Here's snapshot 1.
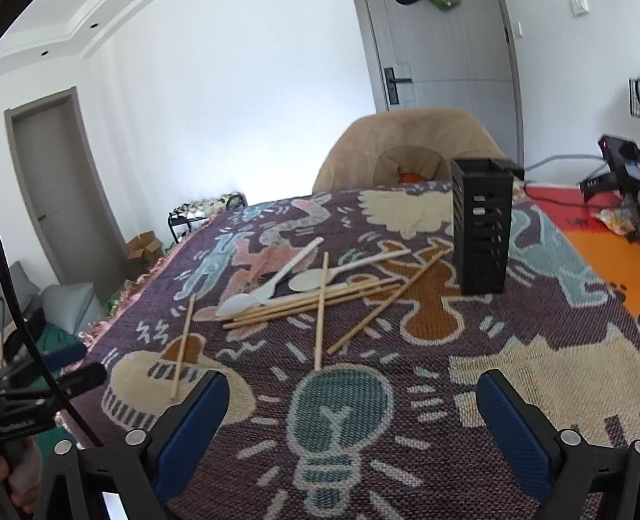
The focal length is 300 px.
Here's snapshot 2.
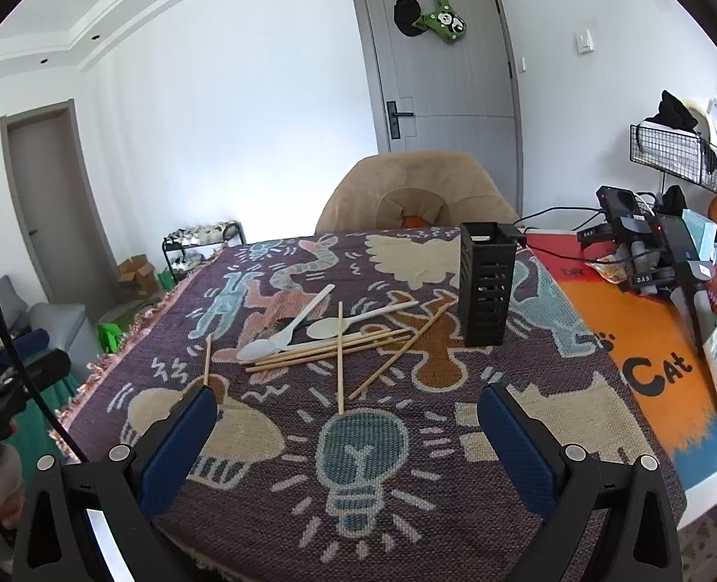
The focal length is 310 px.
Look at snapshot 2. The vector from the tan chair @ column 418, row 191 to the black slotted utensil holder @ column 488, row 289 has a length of 61 cm.
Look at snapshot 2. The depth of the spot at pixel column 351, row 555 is 16 cm.
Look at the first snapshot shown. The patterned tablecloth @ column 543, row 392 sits 16 cm from the camera.
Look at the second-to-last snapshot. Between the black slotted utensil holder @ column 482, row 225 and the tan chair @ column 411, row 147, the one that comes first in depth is the black slotted utensil holder.
